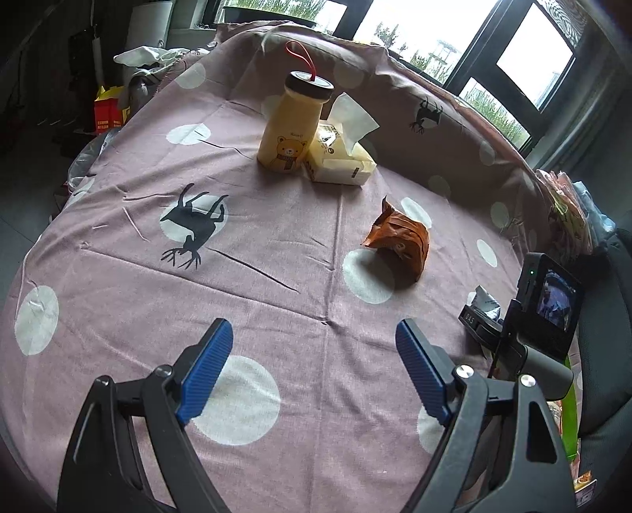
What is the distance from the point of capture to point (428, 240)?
0.306 m

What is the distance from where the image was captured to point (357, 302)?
0.790ft

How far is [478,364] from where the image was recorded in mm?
242

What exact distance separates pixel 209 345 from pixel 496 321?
0.319 metres

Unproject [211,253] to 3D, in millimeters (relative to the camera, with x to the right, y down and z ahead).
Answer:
(-98, -4, 209)

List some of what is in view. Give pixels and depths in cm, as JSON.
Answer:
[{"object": "yellow bear bottle", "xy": [294, 126], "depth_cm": 27.1}, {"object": "white packet", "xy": [486, 302], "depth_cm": 26.9}, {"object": "tissue pack", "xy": [340, 158], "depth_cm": 31.1}]

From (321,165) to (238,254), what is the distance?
6.82 inches

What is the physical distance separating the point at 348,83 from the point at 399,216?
13.52 inches

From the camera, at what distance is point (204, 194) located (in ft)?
0.796

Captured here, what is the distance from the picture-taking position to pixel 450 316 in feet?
0.903

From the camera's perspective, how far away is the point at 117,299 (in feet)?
0.478

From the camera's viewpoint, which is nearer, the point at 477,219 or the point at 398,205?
the point at 398,205

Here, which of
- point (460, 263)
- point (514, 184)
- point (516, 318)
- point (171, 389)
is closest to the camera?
point (171, 389)

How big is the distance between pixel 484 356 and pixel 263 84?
60.3 centimetres

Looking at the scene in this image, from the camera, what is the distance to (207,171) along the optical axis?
26.5 centimetres

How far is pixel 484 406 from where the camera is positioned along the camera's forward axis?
0.169ft

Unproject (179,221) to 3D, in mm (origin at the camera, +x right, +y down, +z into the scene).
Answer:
(-137, -36, 212)

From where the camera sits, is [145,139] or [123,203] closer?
[123,203]
